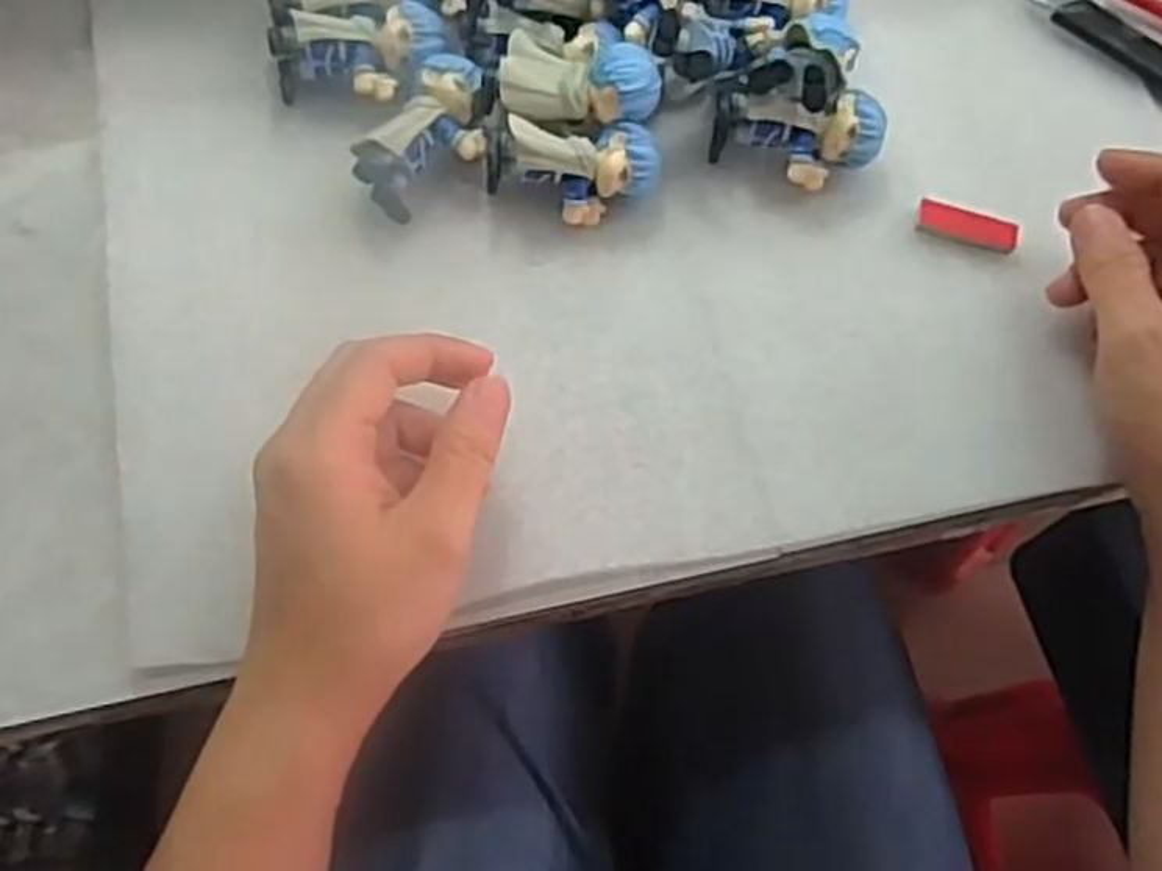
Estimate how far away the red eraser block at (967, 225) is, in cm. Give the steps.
Edges: (917, 212), (1019, 241)
Physical size: about 3.9 cm
Apparent size = sqrt((1019 - 917)^2 + (241 - 212)^2) = 106 px
Focal length: about 1130 px
Distance = focal length * physical size / apparent size = 1130 * 3.9 / 106 = 41.6 cm
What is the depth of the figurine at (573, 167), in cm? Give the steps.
Edges: (486, 162), (658, 178)
Physical size: about 6.2 cm
Apparent size = sqrt((658 - 486)^2 + (178 - 162)^2) = 173 px
Distance = focal length * physical size / apparent size = 1130 * 6.2 / 173 = 40.5 cm
